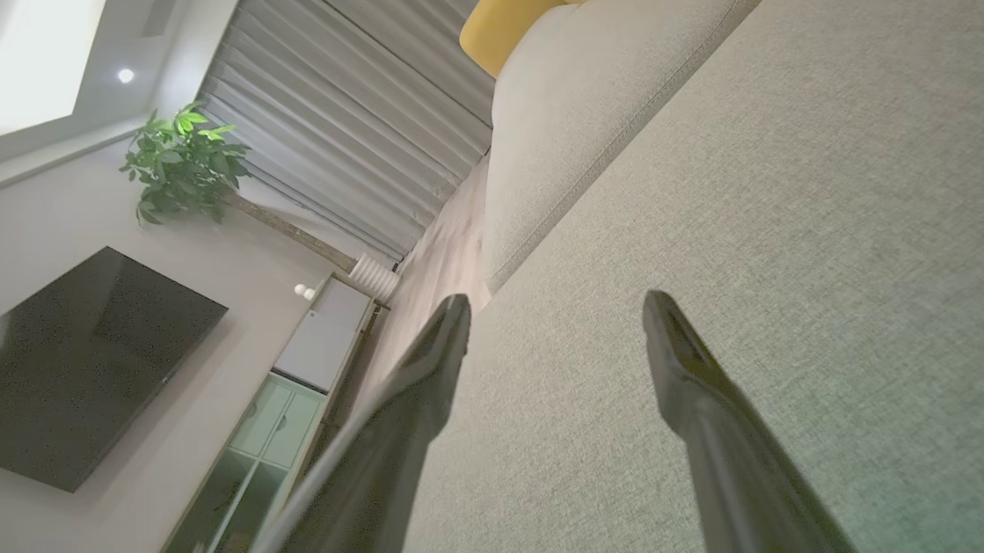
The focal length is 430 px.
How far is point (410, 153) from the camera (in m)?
3.713
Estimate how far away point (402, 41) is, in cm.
329.4
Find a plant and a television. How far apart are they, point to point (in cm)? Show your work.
Plant: pixel (185, 163), depth ≈ 275.8 cm
Television: pixel (83, 360), depth ≈ 191.0 cm
Offset across the image ≈ 114.6 cm
Depth offset = 275.8 - 191.0 = 84.8 cm
Distance = √(offset across the image² + depth offset²) = √(114.6² + 84.8²) = 142.6 cm
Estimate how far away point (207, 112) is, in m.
3.377
